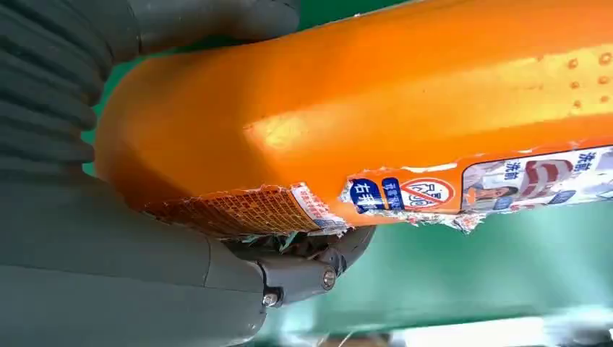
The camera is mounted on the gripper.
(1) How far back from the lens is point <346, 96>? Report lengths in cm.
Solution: 8.4cm
